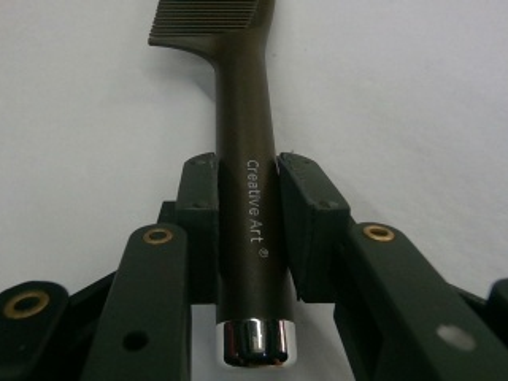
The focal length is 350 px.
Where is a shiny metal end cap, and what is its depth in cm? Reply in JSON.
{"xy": [254, 340], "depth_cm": 7.3}
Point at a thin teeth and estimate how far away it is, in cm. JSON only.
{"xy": [188, 18], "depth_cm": 13.3}
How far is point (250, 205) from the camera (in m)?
0.087
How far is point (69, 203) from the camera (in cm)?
12.5
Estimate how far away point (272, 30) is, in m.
0.153
